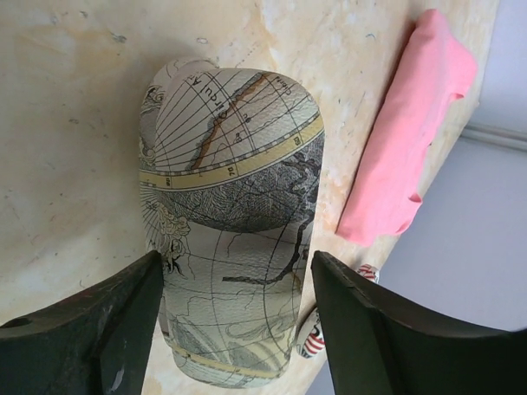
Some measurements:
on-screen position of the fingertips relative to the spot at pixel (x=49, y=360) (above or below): above
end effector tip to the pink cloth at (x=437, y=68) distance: 0.306 m
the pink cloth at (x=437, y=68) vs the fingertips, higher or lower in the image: higher
